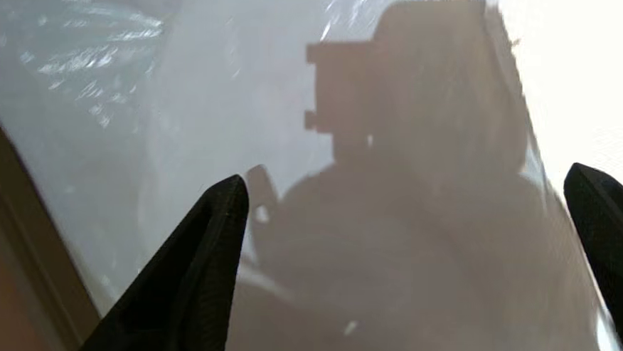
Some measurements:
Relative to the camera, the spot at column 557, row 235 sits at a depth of 9.9 in.
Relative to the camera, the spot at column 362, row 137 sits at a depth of 11.3 in.
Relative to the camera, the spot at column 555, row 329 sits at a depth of 10.3 in.
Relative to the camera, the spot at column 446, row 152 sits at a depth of 10.6 in.
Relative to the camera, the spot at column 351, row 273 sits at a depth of 12.0 in.
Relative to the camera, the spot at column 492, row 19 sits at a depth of 9.9 in.
